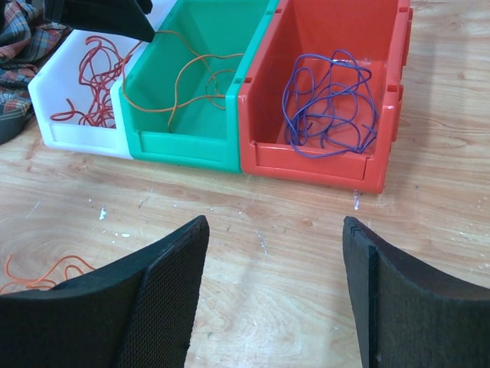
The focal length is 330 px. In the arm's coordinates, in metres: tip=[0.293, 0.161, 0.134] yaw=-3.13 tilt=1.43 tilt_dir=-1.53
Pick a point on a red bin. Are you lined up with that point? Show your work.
Red bin: pixel (312, 165)
Going straight down, the gripper lands at: (315, 291)
Offset right in the picture ≈ 0.007 m
Offset up in the picture ≈ 0.088 m
Picture right, in the arm's axes = (cos(yaw), sin(yaw)) = (cos(-3.13), sin(-3.13)) = (-1.000, -0.012)
Picture up, in the arm's axes = (-sin(yaw), cos(yaw)) = (0.012, -1.000)
Move = offset right × picture right + offset up × picture up = 0.007 × (-1.000, -0.012) + 0.088 × (0.012, -1.000) = (-0.006, -0.088) m
Goal = tip + move = (0.293, 0.161) + (-0.006, -0.088) = (0.287, 0.073) m
Length of the move = √((-0.006)² + (-0.088)²) = 0.088 m
Lined up (within 0.02 m)? 0.088 ≥ 0.02, so no
